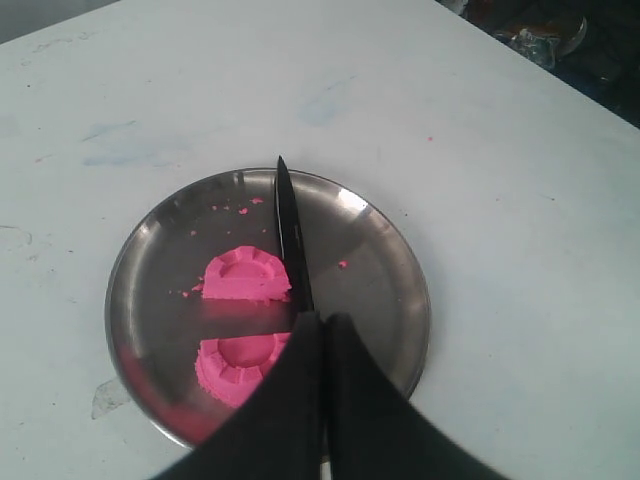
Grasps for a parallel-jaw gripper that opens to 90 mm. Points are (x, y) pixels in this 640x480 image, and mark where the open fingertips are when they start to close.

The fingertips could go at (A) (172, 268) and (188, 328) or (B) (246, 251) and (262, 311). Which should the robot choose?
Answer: B

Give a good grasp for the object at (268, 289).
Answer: [[217, 247], [262, 324]]

